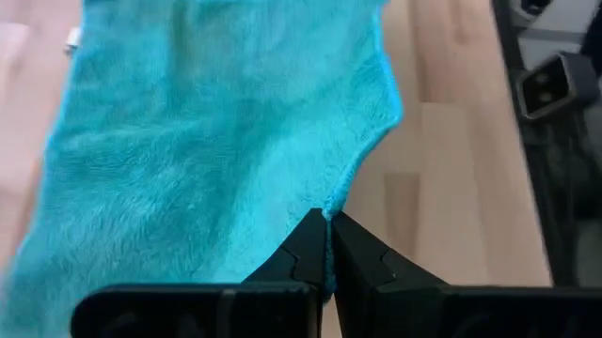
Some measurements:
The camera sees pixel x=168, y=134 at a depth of 231mm.
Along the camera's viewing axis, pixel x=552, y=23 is 332mm out.
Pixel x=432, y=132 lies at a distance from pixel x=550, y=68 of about 111mm.
